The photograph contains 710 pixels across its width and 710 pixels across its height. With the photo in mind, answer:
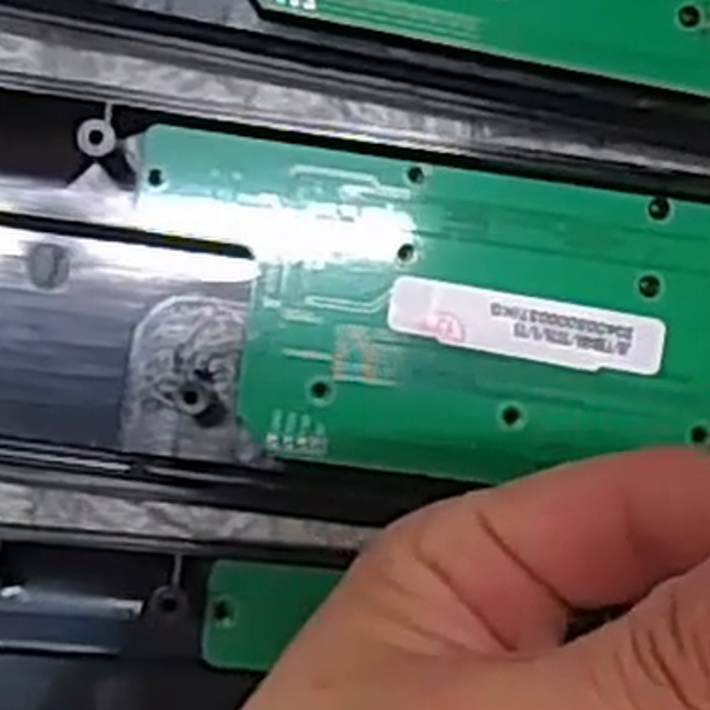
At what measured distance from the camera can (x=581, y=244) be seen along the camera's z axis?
236mm

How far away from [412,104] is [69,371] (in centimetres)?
7.9

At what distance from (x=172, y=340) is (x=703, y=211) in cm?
9.8

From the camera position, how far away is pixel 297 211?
0.234 metres

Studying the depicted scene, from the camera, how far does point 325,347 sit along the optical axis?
0.232 meters

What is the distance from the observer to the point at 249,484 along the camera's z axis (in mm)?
239

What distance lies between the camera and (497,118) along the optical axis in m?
0.243

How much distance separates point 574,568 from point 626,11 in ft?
0.367

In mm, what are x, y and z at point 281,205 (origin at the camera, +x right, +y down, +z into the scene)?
(-13, -26, 234)

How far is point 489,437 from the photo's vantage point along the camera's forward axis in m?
0.233

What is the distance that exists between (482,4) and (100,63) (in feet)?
0.231

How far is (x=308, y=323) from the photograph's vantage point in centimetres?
23.2

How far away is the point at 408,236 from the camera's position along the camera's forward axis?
0.234 metres

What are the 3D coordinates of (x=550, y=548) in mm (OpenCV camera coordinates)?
(26, 26, 176)

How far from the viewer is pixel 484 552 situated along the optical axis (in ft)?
0.590

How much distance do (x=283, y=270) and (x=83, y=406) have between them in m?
0.044

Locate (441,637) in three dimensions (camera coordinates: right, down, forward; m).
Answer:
(0.011, 0.037, 0.173)

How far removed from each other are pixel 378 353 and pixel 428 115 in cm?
4.6
